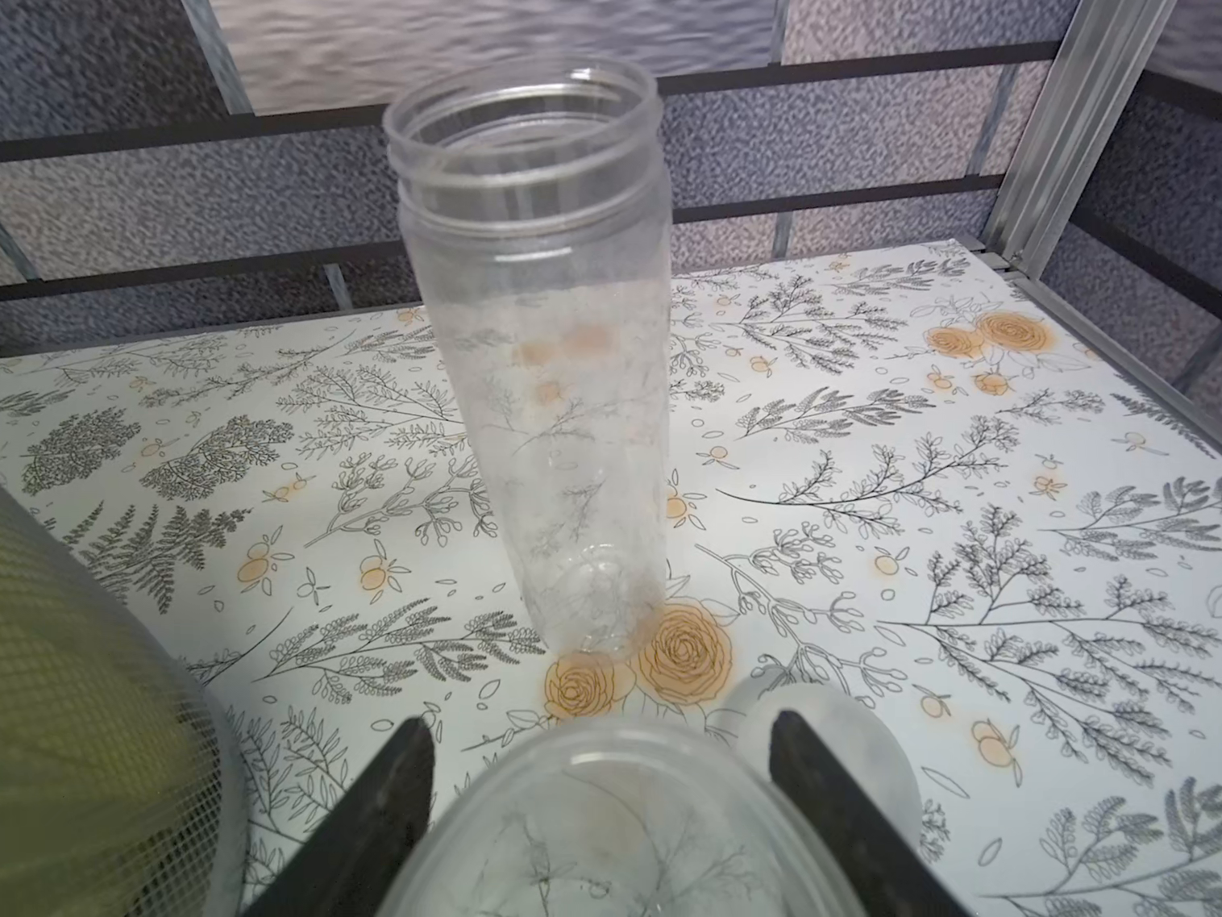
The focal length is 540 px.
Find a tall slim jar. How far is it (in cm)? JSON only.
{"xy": [514, 185], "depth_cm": 9.3}
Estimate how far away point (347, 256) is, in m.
0.42
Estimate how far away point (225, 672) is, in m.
0.22
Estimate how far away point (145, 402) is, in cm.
33.6
